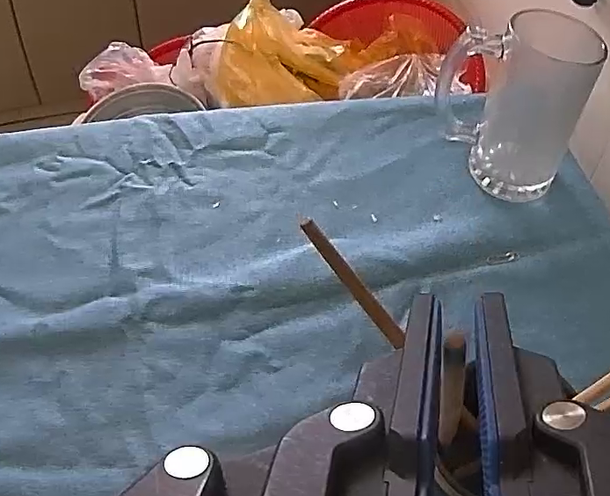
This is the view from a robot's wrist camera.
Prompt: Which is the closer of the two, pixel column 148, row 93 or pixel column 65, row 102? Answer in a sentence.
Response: Pixel column 148, row 93 is closest.

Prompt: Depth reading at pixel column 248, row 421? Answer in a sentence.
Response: The camera is 33.6cm from pixel column 248, row 421.

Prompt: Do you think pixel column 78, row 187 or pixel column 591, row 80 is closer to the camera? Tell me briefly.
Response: Going with pixel column 591, row 80.

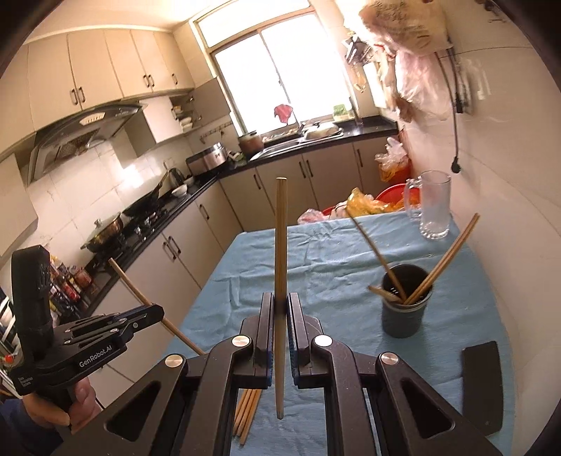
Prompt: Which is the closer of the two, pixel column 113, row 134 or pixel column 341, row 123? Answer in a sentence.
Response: Pixel column 113, row 134 is closest.

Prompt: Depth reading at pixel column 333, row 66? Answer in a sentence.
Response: The camera is 137.9cm from pixel column 333, row 66.

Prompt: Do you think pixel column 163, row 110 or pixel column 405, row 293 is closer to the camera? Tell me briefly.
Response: Going with pixel column 405, row 293.

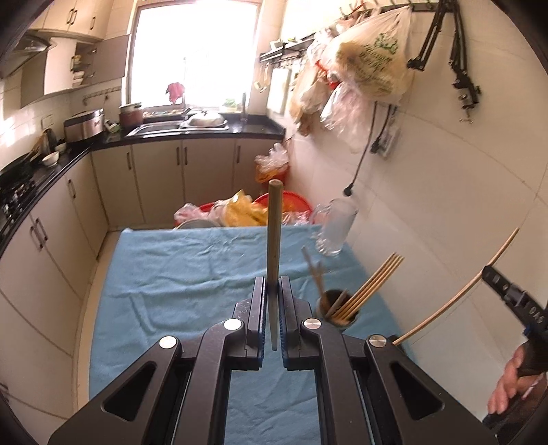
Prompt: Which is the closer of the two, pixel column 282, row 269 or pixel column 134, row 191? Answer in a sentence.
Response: Pixel column 282, row 269 is closest.

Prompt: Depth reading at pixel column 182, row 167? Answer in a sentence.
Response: The camera is 133.7cm from pixel column 182, row 167.

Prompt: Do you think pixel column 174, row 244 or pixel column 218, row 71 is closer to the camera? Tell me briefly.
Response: Going with pixel column 174, row 244.

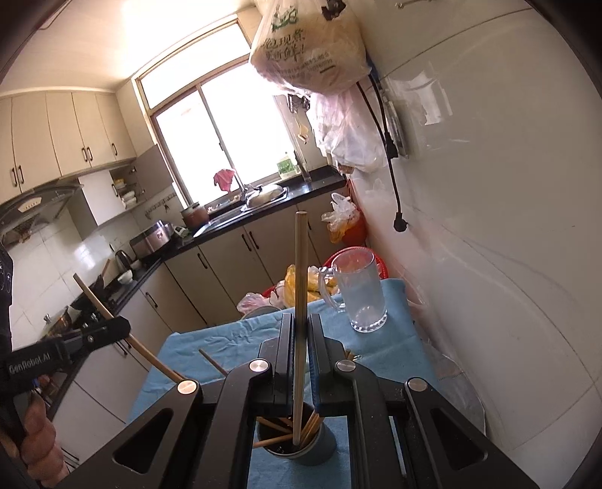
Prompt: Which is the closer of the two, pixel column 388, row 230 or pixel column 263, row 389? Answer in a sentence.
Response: Pixel column 263, row 389 is closest.

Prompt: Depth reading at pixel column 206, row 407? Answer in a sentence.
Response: The camera is 6.2cm from pixel column 206, row 407.

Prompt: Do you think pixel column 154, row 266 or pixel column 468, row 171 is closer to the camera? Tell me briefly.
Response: Going with pixel column 468, row 171.

